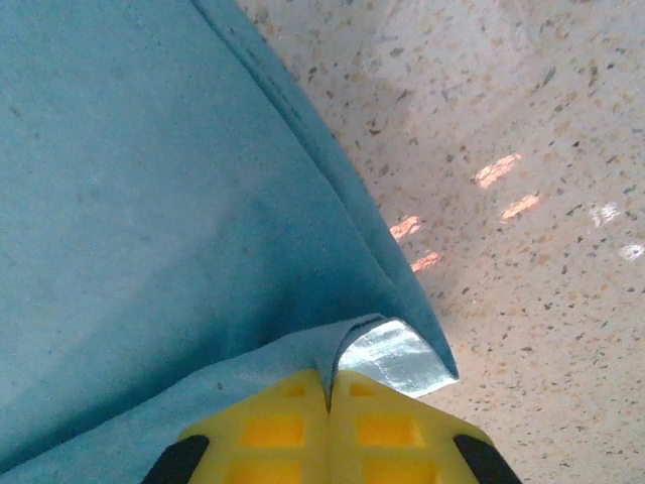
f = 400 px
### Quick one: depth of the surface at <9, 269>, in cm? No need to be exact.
14 centimeters.

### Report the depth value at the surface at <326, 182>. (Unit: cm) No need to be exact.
12 centimeters.

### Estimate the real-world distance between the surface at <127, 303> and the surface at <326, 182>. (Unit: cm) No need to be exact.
9 centimeters.

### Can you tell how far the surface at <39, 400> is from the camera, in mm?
170 millimeters.

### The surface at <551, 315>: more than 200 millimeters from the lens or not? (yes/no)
No.

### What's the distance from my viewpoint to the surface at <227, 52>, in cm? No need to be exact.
11 centimeters.

